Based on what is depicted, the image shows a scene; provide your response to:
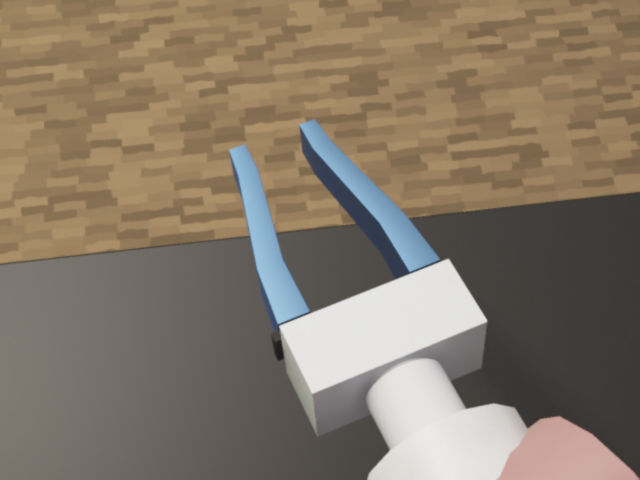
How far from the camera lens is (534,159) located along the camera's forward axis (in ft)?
5.576

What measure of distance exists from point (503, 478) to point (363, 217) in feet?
0.597

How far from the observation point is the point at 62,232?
163.5cm

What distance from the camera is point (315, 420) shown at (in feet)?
1.768

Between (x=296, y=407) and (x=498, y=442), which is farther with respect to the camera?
(x=296, y=407)

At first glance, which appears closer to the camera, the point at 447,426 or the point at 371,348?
the point at 447,426

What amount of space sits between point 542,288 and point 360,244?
0.136 m

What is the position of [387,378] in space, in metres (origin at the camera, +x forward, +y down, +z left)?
(0.524, 0.065, -0.032)

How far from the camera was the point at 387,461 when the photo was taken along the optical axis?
0.490 meters

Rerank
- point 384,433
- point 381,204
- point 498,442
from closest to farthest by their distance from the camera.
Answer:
point 498,442, point 384,433, point 381,204

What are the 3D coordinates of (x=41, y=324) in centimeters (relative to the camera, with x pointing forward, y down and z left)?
(79.7, 6.0, 19.8)

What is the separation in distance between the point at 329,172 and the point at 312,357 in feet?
0.413

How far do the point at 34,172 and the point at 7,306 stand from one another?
905mm

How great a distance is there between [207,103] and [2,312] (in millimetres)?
962

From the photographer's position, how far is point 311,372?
1.715 ft

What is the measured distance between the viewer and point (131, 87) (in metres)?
1.732

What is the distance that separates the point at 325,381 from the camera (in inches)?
20.46

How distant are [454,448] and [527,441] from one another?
3.2 cm

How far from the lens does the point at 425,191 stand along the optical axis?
1.674m

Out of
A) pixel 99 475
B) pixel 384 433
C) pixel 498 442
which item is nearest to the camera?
pixel 498 442

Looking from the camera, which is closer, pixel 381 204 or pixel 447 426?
pixel 447 426

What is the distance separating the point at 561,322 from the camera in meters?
0.807

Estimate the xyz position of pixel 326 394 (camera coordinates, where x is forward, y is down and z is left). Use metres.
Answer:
(0.523, 0.072, -0.003)
